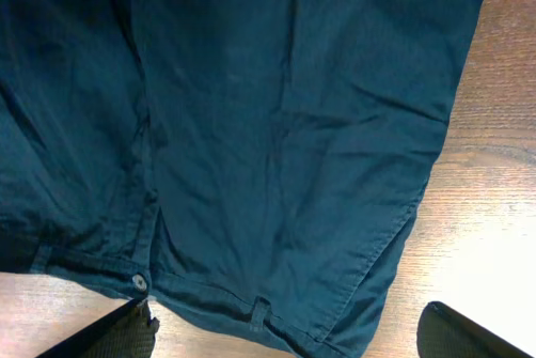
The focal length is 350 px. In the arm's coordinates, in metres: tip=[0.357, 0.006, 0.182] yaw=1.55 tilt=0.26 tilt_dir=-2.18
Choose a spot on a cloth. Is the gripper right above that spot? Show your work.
Cloth: pixel (196, 139)
Going straight down, the gripper lands at: (338, 170)
Gap right in the image ≈ -0.116 m
Gap up in the image ≈ 0.021 m
Image right, in the arm's axes = (cos(yaw), sin(yaw)) = (cos(1.55), sin(1.55)) = (0.021, 1.000)
Image up, in the arm's axes = (-sin(yaw), cos(yaw)) = (-1.000, 0.021)
Move = gap right × image right + gap up × image up = -0.116 × (0.021, 1.000) + 0.021 × (-1.000, 0.021) = (-0.023, -0.116) m
New position = tip + move = (0.357, 0.006) + (-0.023, -0.116) = (0.334, -0.110) m
Distance to move = √((-0.023)² + (-0.116)²) = 0.118 m
Lined up (within 0.02 m)? 0.118 ≥ 0.02, so no
